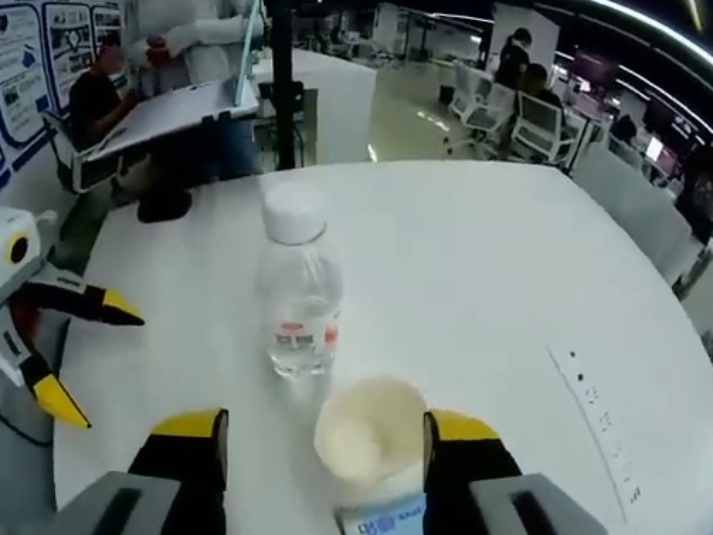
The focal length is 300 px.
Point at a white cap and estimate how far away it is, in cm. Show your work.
Position in the image: (291, 210)
Endpoints: (262, 213), (322, 213)
Apparent span = 322 - 262 = 60 px
Actual span ≈ 2.9 cm
Distance from the camera = focal length × actual span / apparent span = 300 × 2.9 / 60 = 14.5 cm
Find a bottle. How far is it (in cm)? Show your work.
Position in the image: (301, 281)
Endpoints: (258, 280), (342, 280)
Apparent span = 342 - 258 = 84 px
Actual span ≈ 4.9 cm
Distance from the camera = focal length × actual span / apparent span = 300 × 4.9 / 84 = 17.5 cm
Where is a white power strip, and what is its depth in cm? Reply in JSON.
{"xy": [571, 366], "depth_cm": 25.9}
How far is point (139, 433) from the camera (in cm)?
21.2
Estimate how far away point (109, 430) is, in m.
0.208
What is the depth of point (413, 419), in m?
0.164
